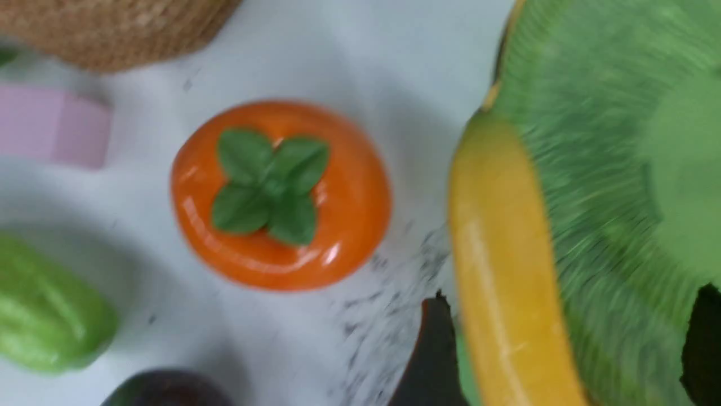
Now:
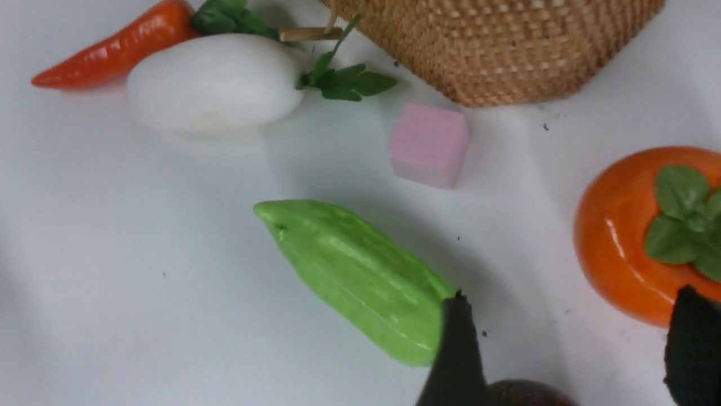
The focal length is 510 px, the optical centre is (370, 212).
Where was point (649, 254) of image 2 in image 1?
[217, 226]
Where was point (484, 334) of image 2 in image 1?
[151, 320]
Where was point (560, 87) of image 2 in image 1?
[180, 39]
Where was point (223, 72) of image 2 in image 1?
out of view
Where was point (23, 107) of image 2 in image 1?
out of view
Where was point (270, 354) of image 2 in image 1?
out of view
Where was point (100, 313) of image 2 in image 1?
out of view
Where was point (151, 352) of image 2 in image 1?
out of view
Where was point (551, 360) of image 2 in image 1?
[214, 332]
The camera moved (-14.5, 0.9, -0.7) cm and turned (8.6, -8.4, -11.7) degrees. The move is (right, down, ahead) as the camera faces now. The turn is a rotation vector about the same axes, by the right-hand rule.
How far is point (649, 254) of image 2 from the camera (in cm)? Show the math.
Match in image 1: (217, 226)
Lens distortion: small
Corrected for the turn = (217, 226) rotated by (-8.6, 8.4, 11.7) degrees = (287, 278)
Parallax in x = 287 - 649 = -362 px
Pixels from centre = 287 - 370 = -83 px
Depth = (focal length * move right - pixels from centre * move ahead) / parallax = (510 * (-14.5) - (-83) * (-0.7)) / (-362) = (-7395 - 58.1) / (-362) = -7453.1 / (-362) = 20.6 cm
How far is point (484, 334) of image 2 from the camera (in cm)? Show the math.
Match in image 1: (151, 320)
Lens distortion: small
Corrected for the turn = (151, 320) rotated by (-8.6, 8.4, 11.7) degrees = (204, 355)
Parallax in x = 204 - 484 = -280 px
Pixels from centre = 204 - 370 = -166 px
Depth = (focal length * move right - pixels from centre * move ahead) / parallax = (510 * (-14.5) - (-166) * (-0.7)) / (-280) = (-7395 - 116.2) / (-280) = -7511.2 / (-280) = 26.8 cm
